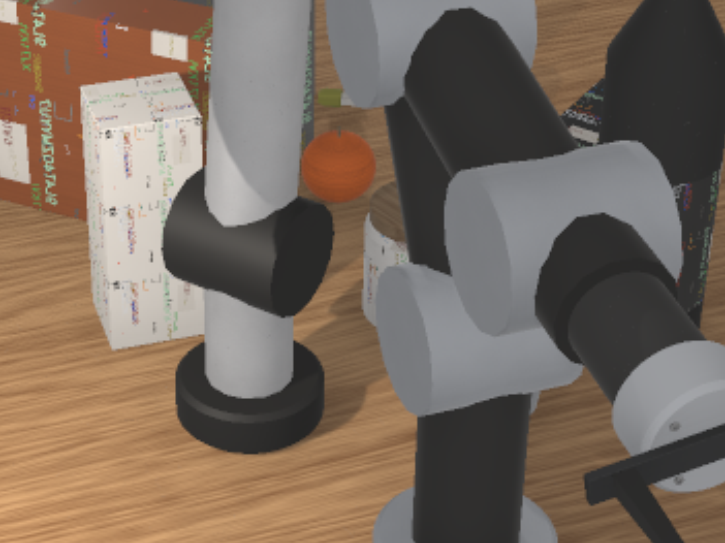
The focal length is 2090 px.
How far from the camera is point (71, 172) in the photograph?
167.3 centimetres

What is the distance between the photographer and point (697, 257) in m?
1.52

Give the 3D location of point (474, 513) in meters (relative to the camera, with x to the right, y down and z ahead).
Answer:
(0.068, 0.148, 1.290)

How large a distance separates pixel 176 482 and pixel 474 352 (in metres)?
0.31

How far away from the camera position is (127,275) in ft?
4.98

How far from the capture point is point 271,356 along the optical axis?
4.722ft

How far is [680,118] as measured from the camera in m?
1.44

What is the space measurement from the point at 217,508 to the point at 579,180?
430mm

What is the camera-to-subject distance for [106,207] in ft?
4.86

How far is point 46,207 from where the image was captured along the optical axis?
67.08 inches

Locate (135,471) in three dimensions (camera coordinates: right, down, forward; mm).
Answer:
(-157, 139, 1439)

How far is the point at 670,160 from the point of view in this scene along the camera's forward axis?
1.46 meters

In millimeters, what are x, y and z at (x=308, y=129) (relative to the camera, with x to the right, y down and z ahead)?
(-46, -122, 1787)

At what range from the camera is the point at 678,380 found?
98.7 centimetres
